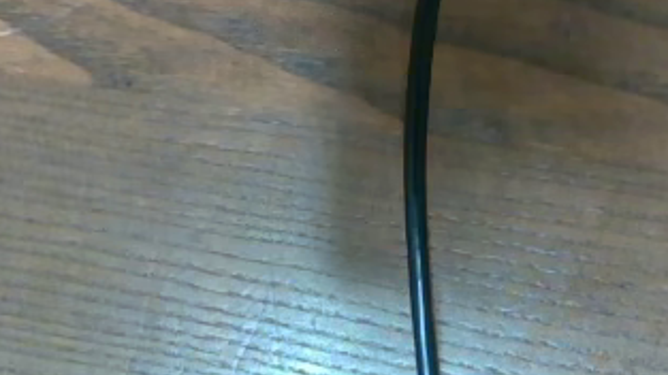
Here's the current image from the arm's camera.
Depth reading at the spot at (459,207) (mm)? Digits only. 157
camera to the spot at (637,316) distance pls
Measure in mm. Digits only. 153
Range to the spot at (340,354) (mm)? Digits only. 164
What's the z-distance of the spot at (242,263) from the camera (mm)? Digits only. 166
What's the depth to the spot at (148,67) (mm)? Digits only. 165
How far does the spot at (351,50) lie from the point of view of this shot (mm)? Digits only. 157
